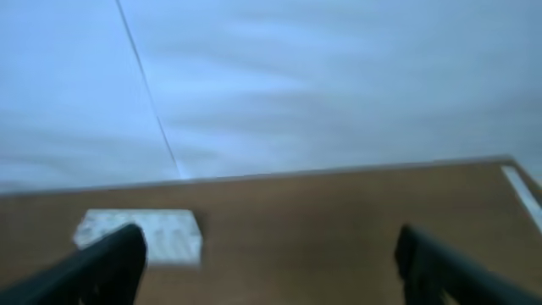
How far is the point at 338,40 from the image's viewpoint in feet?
1.358

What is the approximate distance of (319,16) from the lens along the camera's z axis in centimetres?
38.8

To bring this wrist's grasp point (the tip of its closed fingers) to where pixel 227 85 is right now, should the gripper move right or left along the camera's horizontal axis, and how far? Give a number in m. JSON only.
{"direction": "left", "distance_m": 0.073}

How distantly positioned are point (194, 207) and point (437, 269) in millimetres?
529

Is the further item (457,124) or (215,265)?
(457,124)

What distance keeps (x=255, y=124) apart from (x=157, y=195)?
0.258 metres

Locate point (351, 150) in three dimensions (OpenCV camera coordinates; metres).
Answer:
(0.170, -0.011, 0.586)

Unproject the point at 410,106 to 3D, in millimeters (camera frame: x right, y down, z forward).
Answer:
(258, -91, 511)

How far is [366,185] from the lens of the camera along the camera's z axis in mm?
592

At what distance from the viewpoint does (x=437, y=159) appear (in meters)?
0.627

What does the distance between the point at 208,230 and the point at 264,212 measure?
0.369ft

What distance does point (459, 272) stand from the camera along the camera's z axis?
0.221 ft

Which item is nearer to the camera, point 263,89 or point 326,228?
point 263,89

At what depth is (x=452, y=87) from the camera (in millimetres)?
485

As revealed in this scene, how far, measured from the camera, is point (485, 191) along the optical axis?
1.900ft

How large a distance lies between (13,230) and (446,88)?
843 millimetres

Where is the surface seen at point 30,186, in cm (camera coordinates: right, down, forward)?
(-52.3, 6.8, 59.4)

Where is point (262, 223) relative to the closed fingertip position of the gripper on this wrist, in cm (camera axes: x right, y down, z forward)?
(-1.8, 10.1, 43.4)

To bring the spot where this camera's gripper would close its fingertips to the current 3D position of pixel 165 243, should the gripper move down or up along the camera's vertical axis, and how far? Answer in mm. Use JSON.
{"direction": "down", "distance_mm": 117}

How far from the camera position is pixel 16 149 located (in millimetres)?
520

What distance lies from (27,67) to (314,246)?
54.1cm

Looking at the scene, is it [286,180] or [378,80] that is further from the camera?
[286,180]

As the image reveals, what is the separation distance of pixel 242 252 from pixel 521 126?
0.619m

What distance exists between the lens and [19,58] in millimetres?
402

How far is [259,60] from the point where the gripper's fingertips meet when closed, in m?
0.376
